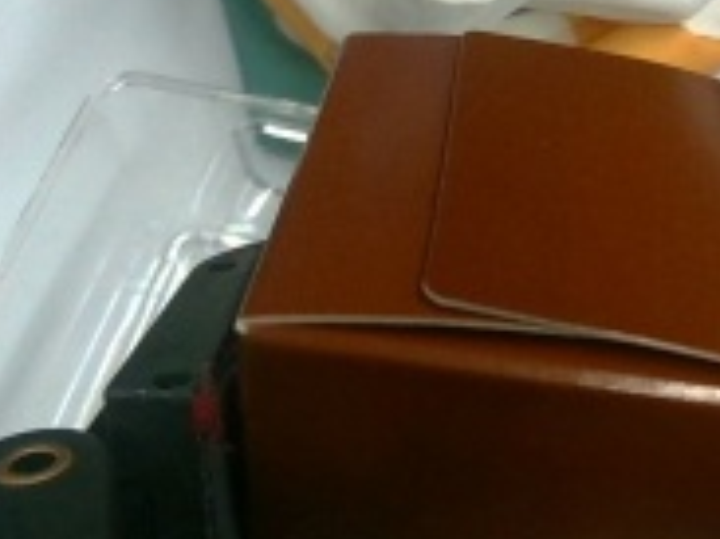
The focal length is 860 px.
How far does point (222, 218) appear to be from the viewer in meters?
0.305

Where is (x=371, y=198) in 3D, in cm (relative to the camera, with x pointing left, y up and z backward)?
(-0.1, 0.7, -8.4)

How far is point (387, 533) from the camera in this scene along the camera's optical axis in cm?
8.0

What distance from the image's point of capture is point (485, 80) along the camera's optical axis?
0.105 metres

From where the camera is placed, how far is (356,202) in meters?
0.083

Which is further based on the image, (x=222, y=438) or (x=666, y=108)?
(x=666, y=108)

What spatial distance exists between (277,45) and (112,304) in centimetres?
11.2

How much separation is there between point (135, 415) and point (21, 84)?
30.1 centimetres

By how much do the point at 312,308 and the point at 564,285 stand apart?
0.072 ft

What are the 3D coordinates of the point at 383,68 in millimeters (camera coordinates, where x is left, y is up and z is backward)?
(-3, 26, -110)

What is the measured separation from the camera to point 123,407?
77 mm

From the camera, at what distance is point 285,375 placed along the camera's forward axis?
2.77 inches

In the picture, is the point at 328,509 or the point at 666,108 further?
the point at 666,108

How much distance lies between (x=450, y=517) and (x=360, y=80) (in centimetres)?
5.5

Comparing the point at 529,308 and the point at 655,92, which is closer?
the point at 529,308

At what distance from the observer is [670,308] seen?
72 mm

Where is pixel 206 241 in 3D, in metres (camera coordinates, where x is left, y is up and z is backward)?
(0.052, 0.009, -0.301)

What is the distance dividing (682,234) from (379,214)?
2.9 cm

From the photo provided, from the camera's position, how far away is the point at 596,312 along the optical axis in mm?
71

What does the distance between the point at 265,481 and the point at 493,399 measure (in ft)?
0.076

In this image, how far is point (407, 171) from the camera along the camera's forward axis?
0.088 metres
